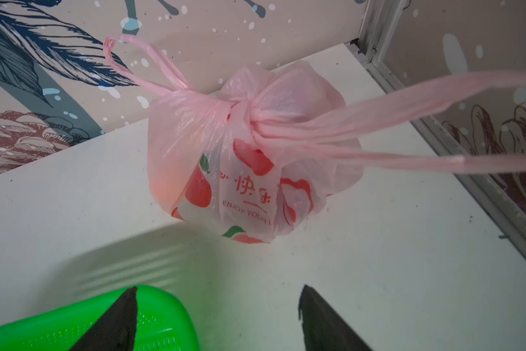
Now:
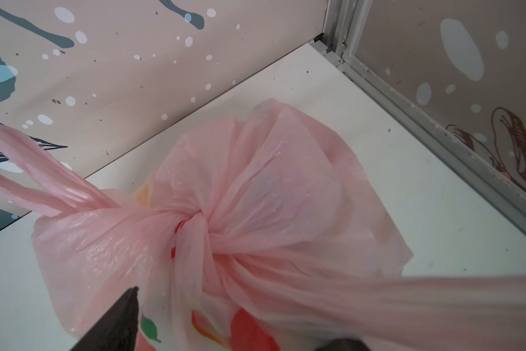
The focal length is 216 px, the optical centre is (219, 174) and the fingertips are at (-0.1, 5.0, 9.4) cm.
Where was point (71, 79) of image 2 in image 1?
[170, 37]
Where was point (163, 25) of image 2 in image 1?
[237, 11]
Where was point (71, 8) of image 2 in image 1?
out of view
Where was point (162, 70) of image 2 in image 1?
[229, 43]
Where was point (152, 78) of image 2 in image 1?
[220, 48]
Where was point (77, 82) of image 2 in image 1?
[173, 40]
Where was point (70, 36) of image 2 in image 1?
[178, 7]
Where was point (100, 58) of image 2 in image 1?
[191, 26]
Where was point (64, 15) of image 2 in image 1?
out of view
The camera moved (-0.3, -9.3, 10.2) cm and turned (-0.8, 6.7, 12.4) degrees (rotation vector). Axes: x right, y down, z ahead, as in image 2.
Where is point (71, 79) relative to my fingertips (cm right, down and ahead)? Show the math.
Same point in image 1: (170, 37)
Lens distortion: small
Without the rotation = (170, 37) rotated by (0.8, -6.7, -12.4) degrees = (112, 44)
Parallax in x = 112 − 71 = 41 px
Pixels from centre = 112 − 219 = -107 px
Depth = (focal length × move right − pixels from centre × move ahead) / parallax = (216 × (-0.3) − (-107) × 10.2) / 41 = (-64.8 − (-1091.4)) / 41 = 1026.6 / 41 = 25.0 cm
Right of the camera ≈ -17.2 cm
Down from the camera ≈ -10.4 cm
From the fingertips = (right, down, depth) − fingertips = (-17.2, -10.4, 25.0) − (-0.1, 5.0, 9.4) = (-17.1, -15.4, 15.6) cm
Would closing now pinch that exact spot? no
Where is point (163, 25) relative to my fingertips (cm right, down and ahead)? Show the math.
Same point in image 1: (237, 11)
Lens distortion: small, but non-square pixels can throw off triangulation
Depth ≈ 24.2 cm
Right of the camera ≈ -6.3 cm
Down from the camera ≈ -15.7 cm
From the fingertips = (right, down, depth) − fingertips = (-6.3, -15.7, 24.2) − (-0.1, 5.0, 9.4) = (-6.2, -20.7, 14.8) cm
Would closing now pinch that exact spot? no
